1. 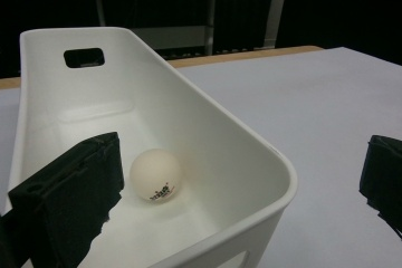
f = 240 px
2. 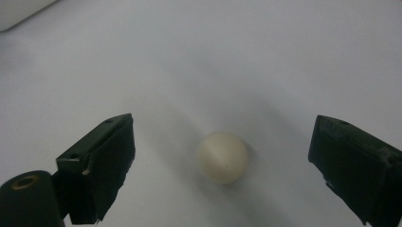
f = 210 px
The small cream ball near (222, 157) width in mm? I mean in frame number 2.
Something like 38 mm.
